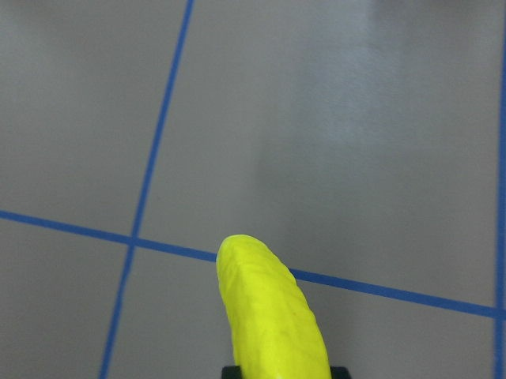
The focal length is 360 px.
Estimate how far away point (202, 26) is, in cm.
50.1
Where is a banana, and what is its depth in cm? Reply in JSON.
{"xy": [278, 343], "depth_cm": 14.0}
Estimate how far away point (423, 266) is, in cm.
38.1
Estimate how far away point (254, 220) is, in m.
0.427
